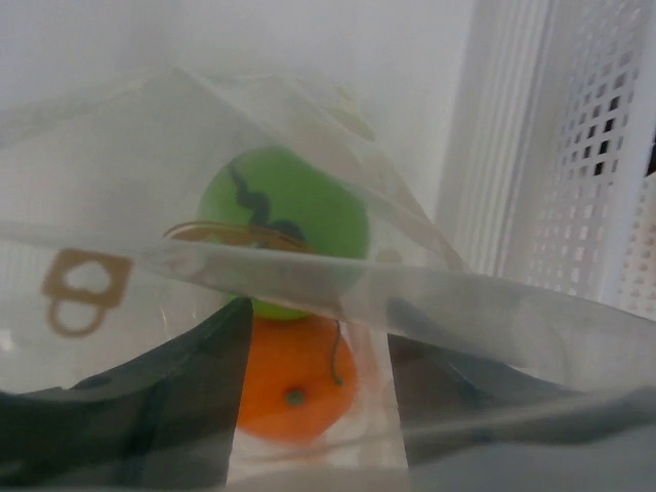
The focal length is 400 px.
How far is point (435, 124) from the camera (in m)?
0.26
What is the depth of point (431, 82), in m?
0.25
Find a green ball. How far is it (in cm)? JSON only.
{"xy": [268, 189], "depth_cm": 23.6}
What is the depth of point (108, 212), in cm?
22.5
